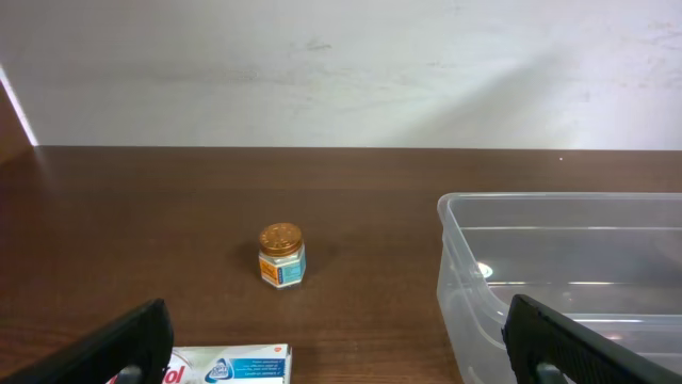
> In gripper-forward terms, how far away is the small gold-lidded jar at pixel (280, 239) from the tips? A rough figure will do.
Approx. 20 centimetres.
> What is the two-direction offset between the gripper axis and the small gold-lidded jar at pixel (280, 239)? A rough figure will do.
Shift 6 centimetres to the left and 11 centimetres down.
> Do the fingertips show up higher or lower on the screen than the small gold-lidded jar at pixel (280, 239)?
The fingertips are lower in the photo.
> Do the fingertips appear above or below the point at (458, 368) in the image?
In the image, the fingertips are above the point at (458, 368).
